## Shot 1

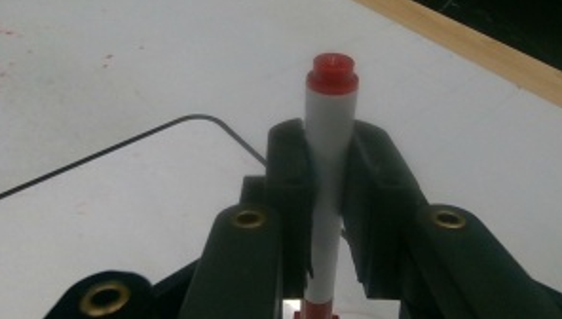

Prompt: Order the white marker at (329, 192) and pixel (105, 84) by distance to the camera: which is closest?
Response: white marker at (329, 192)

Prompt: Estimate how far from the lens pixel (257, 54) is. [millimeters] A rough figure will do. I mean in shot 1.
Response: 310

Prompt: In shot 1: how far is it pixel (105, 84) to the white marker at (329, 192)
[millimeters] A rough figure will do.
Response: 220

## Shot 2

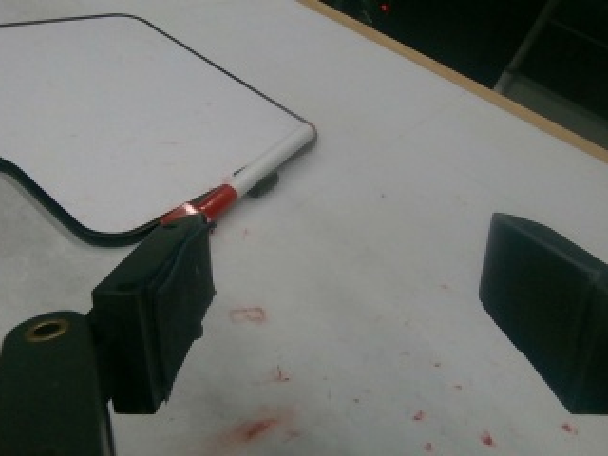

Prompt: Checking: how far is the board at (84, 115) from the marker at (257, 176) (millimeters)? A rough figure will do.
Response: 103

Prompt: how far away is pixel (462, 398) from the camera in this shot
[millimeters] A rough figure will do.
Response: 167

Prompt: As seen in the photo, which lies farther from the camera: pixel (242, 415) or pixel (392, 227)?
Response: pixel (392, 227)

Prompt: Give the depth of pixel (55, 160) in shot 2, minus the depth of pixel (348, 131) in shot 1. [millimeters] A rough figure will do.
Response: 110

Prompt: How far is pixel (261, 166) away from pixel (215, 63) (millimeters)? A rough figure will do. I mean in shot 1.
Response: 107

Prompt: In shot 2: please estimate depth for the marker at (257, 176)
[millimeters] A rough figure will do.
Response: 225

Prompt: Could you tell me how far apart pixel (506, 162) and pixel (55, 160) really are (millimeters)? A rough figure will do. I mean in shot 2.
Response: 307

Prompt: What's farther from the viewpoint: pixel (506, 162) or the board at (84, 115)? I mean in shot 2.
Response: pixel (506, 162)

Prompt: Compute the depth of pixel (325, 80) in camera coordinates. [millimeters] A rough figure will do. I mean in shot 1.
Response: 86

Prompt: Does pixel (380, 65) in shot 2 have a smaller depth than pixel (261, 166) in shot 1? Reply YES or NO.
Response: NO.

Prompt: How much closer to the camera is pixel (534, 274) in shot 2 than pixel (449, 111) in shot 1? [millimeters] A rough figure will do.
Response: 200

